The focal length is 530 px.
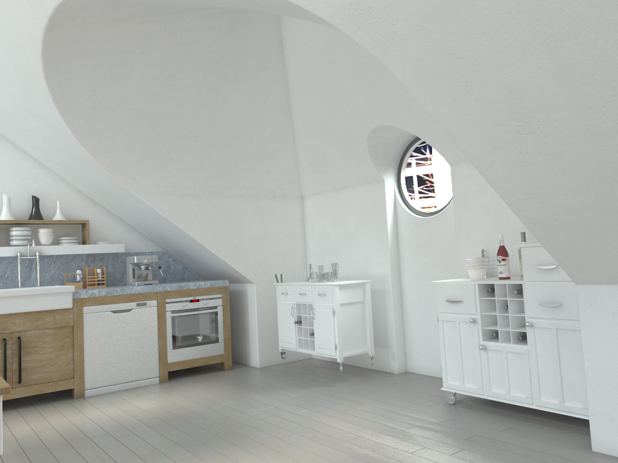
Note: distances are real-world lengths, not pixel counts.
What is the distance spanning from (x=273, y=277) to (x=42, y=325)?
2.35 meters

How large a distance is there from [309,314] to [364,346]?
60 cm

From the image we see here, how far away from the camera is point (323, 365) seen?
18.7 ft

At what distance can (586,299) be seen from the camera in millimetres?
2968

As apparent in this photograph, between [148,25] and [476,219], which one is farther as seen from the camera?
[476,219]

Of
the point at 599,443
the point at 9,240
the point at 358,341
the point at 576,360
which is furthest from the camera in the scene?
the point at 9,240

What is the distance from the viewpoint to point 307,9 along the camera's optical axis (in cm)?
221

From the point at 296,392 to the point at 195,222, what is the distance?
2.03 metres

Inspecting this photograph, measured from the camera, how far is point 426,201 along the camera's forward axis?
41489 millimetres

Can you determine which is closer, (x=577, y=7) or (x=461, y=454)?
(x=577, y=7)

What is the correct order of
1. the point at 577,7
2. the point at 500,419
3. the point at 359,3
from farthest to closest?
the point at 500,419 → the point at 359,3 → the point at 577,7

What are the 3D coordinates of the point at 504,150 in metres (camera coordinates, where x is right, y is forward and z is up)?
(0.87, 2.38, 0.29)

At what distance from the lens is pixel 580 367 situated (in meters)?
3.19

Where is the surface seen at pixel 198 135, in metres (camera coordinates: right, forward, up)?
(-1.04, 5.06, 0.75)

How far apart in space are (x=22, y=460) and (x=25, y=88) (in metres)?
2.73

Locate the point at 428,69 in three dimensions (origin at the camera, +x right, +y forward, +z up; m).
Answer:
(0.49, 2.18, 0.60)

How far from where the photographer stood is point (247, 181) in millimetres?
5763

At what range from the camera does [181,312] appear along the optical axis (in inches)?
216

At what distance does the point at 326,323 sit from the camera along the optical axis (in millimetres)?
4918

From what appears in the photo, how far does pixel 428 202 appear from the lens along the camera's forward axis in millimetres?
41431

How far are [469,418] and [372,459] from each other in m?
0.97

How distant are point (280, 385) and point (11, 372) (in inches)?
90.8

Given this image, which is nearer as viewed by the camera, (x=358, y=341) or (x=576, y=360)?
(x=576, y=360)
